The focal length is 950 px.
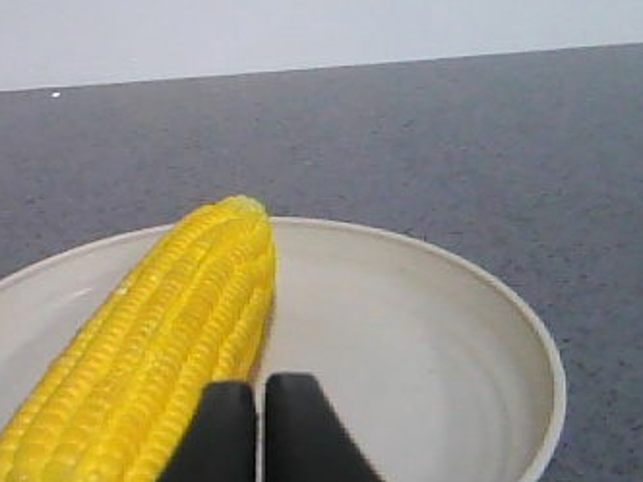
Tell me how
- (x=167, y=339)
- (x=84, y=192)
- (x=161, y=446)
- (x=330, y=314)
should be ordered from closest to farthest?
(x=161, y=446), (x=167, y=339), (x=330, y=314), (x=84, y=192)

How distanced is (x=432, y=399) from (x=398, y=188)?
178 millimetres

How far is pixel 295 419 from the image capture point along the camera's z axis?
0.10 m

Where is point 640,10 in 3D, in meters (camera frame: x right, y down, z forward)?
(0.216, -0.158, 0.674)

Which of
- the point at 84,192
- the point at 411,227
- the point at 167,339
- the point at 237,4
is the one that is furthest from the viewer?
the point at 237,4

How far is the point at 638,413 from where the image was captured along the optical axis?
0.30m

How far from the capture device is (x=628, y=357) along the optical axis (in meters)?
0.32

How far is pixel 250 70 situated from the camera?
0.66 meters

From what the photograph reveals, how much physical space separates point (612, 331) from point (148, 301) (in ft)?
0.53

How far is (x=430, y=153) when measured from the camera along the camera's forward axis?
495 mm

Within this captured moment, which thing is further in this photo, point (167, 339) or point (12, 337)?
point (12, 337)

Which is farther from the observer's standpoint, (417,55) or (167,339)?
(417,55)

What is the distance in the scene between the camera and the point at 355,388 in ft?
0.99

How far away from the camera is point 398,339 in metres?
0.32

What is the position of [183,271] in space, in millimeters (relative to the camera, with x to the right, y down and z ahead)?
(-41, 9, 286)

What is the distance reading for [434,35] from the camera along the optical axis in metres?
0.67

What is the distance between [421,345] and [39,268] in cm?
13.8

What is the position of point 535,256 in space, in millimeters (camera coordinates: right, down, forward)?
(84, 6, 390)

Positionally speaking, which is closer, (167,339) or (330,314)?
(167,339)

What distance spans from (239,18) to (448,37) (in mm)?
145

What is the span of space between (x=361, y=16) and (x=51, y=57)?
0.21m

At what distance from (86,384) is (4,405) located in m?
0.06

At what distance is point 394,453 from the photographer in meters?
0.27
